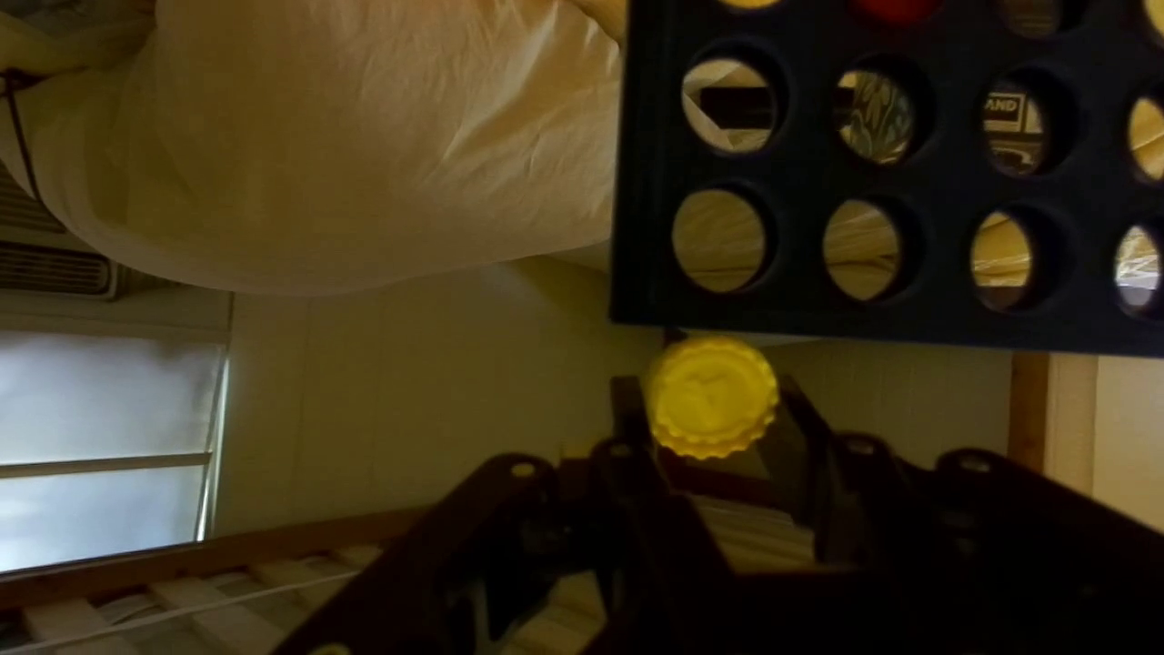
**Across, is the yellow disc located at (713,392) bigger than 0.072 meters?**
no

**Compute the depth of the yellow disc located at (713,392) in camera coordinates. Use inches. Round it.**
approximately 6 inches

